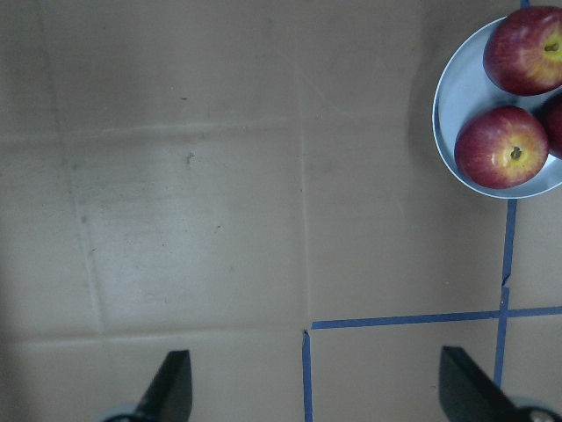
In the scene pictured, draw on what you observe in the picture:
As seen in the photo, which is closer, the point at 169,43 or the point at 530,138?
the point at 530,138

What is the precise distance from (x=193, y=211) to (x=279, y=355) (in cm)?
20.2

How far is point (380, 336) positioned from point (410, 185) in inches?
7.25

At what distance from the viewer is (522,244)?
1.517ft

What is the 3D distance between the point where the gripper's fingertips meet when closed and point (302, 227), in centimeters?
29.8

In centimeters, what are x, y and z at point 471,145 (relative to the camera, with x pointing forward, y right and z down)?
(39.1, 18.1, -6.4)

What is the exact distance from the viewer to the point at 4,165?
0.43m

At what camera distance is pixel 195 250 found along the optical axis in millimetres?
460

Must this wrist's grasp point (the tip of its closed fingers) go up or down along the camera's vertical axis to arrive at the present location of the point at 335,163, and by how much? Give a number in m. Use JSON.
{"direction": "up", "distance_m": 0.110}

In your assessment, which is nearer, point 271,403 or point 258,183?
point 258,183

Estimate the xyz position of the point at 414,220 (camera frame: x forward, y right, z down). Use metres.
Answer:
(0.454, 0.148, 0.009)

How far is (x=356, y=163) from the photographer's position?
0.44m

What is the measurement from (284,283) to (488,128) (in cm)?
26.4

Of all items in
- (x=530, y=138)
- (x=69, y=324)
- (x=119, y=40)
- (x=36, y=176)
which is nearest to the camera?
(x=530, y=138)

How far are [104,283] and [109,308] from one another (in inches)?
1.21

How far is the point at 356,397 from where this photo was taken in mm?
507

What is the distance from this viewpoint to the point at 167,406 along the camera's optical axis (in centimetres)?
11.8

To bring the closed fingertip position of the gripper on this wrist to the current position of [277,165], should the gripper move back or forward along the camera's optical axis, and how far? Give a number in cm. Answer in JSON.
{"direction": "forward", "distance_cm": 27.9}

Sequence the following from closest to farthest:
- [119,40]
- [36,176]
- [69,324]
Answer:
1. [119,40]
2. [36,176]
3. [69,324]

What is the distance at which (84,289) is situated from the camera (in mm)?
468

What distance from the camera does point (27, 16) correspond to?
402 mm

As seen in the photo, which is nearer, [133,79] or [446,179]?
[133,79]

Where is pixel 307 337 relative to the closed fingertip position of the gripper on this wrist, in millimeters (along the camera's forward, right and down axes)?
(326, 18, 91)

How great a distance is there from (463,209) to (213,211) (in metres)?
0.28

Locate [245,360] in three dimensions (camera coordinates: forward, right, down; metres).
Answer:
(0.493, -0.044, 0.178)

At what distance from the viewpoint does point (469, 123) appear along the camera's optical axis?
1.391 feet

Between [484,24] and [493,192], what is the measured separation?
171 mm
